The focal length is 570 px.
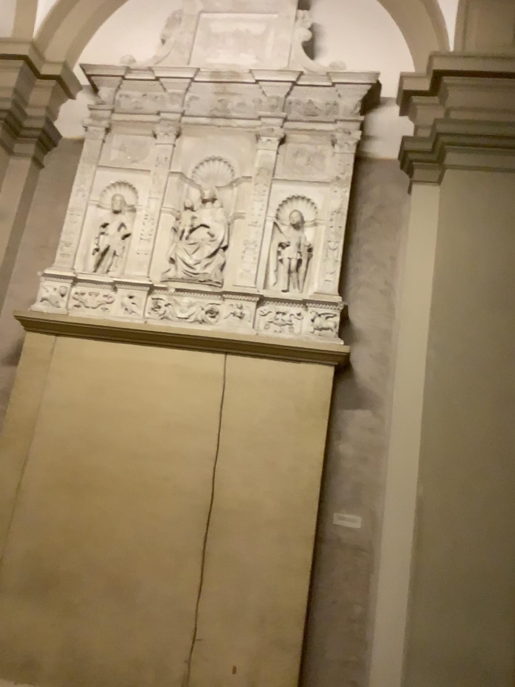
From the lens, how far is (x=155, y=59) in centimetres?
444

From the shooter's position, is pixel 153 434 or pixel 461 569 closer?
pixel 461 569

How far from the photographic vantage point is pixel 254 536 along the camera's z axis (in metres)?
3.42

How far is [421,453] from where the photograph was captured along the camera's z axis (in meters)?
3.36

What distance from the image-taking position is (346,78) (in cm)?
416

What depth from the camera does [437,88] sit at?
3951mm

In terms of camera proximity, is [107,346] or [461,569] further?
[107,346]

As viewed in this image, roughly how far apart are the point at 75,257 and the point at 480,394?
9.53 feet

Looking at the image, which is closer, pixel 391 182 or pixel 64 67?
pixel 391 182

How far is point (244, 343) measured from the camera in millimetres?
3715

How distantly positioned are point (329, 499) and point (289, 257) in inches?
65.2

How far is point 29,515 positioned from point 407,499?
2.37 metres

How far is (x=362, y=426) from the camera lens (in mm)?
3744

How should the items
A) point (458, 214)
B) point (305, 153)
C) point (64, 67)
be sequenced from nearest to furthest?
1. point (458, 214)
2. point (305, 153)
3. point (64, 67)

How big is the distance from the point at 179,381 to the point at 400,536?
167cm

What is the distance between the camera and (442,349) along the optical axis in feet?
11.6

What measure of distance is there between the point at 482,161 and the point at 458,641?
2.89 m

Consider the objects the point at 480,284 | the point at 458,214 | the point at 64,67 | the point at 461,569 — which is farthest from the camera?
the point at 64,67

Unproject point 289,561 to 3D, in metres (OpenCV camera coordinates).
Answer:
(0.18, 1.30, 3.36)

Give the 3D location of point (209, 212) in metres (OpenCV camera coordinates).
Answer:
(-0.36, -0.95, 4.16)

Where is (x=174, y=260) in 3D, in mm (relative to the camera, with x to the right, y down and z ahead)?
(-599, -578, 4035)

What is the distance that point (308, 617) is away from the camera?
11.3 ft

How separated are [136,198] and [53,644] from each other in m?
3.02
